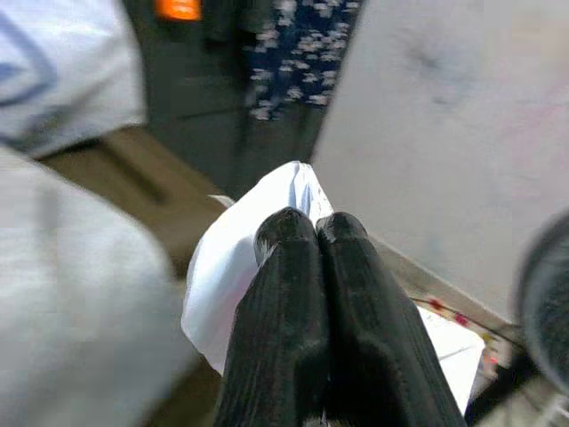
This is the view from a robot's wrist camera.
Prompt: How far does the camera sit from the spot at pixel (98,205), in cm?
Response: 20.2 cm

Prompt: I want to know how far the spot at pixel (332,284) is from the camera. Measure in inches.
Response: 2.7 in

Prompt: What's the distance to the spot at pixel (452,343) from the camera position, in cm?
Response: 11.2 cm

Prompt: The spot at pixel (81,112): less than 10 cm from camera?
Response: No

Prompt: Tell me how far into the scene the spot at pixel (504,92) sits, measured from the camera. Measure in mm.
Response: 991 mm

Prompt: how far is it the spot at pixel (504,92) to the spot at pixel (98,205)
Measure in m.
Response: 1.110 m

